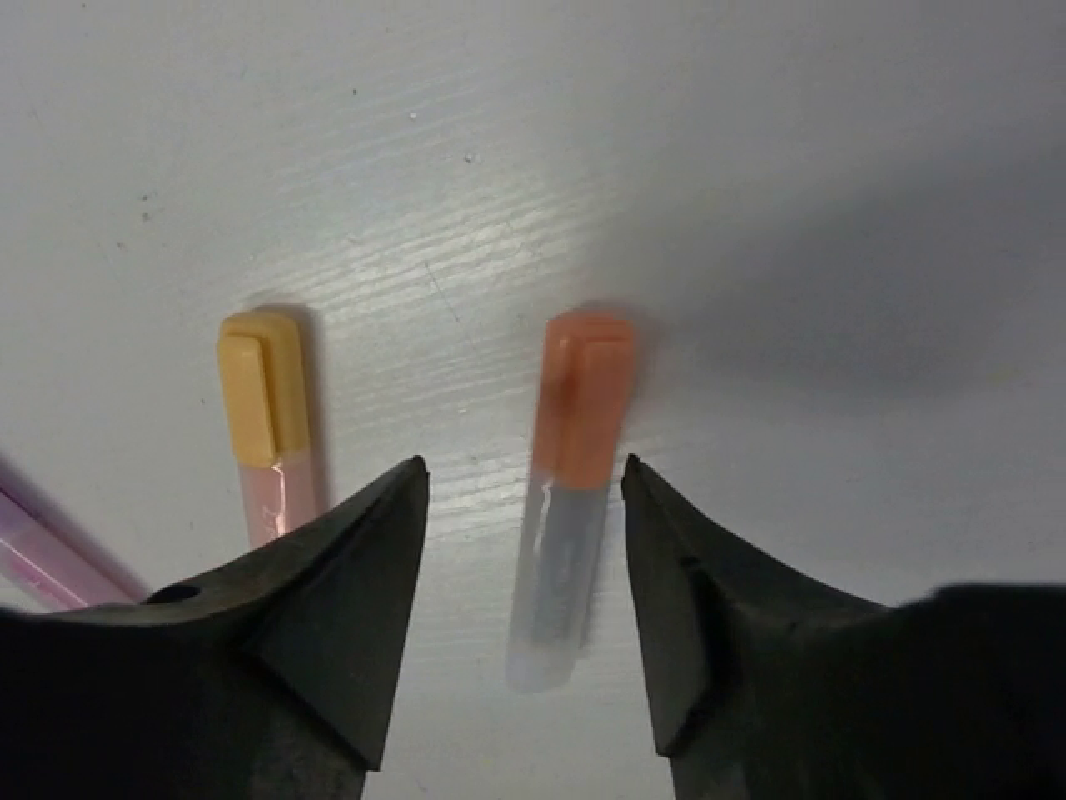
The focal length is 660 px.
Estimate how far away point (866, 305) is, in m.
0.16
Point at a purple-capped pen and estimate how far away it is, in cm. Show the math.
Position in the image: (42, 565)
Endpoints: (29, 594), (67, 547)
Apparent span = √((67 − 29)² + (594 − 547)²) = 60 px
Physical span ≈ 2.1 cm
Depth = focal length × physical span / apparent span = 660 × 2.1 / 60 = 23.1 cm
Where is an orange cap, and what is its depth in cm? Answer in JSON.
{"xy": [590, 349], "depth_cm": 16.6}
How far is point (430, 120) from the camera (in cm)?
17.2
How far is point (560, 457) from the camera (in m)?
0.18
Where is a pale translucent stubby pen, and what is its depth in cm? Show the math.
Position in the image: (260, 354)
Endpoints: (230, 432), (307, 421)
Apparent span = √((307 − 230)² + (432 − 421)²) = 78 px
Physical span ≈ 2.3 cm
Depth = focal length × physical span / apparent span = 660 × 2.3 / 78 = 19.5 cm
